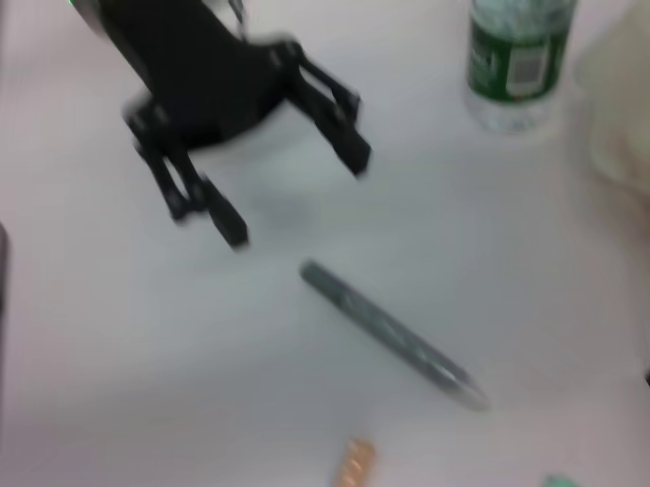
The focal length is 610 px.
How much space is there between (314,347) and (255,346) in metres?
0.03

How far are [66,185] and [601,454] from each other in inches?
14.88

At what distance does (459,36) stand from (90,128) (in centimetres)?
29.0

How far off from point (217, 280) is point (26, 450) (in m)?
0.14

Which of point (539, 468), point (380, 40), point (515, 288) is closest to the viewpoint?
point (539, 468)

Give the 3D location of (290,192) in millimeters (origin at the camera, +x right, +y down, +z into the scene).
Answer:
(-27, -35, 412)

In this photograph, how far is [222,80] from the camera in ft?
0.96

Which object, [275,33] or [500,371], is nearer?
[500,371]

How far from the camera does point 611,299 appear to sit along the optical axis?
13.40 inches

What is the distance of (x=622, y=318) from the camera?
33.4 cm

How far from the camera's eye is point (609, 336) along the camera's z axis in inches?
12.97

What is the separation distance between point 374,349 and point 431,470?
69mm

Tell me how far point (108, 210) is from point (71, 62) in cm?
17.4

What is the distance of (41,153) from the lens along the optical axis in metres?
0.46

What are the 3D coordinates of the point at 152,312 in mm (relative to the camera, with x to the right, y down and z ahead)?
(-108, 41, 374)

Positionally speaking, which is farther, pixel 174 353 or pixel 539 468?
pixel 174 353

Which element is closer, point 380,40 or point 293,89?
point 293,89

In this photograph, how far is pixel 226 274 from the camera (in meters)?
0.38

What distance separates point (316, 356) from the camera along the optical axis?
34.4 cm

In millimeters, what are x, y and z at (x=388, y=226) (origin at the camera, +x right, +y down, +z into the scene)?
(36, -11, 386)

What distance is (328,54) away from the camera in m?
0.48

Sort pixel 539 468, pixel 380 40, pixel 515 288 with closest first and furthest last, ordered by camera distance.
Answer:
pixel 539 468
pixel 515 288
pixel 380 40

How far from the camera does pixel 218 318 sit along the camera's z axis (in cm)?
36.6
